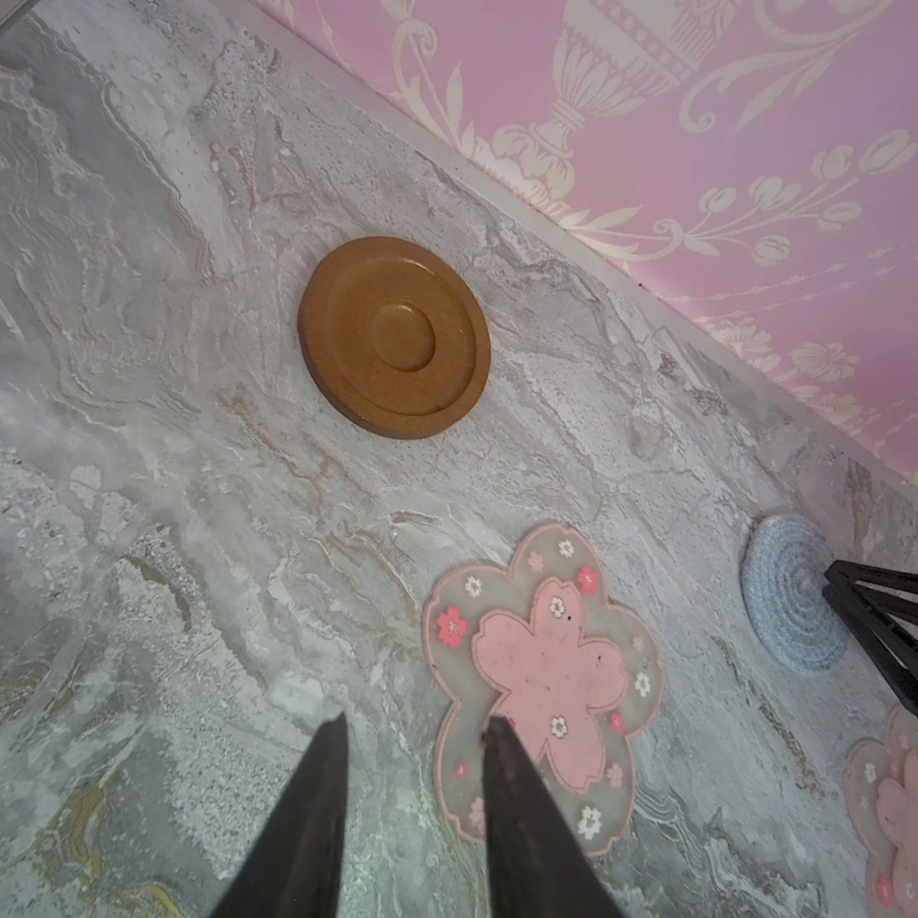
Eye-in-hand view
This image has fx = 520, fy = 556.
Estimate the sideways and vertical offset of the brown wooden coaster near <394, 330> from the gripper's line of sight.
left by 0.9 centimeters, then up by 1.5 centimeters
to reach the blue-grey crocheted round near <797, 623> do the jaws go right? (yes/no)
yes
How far is the blue-grey crocheted round near <797, 623> from me, looking through this camera?
35.6 centimeters
If the gripper moves 31 centimeters in the direction it points, is it still short of the pink flower coaster near <542, 655>, or not? (yes/no)
no
Approach-axis distance from fingertips to the brown wooden coaster near <394, 330>, please.
22.2 centimeters
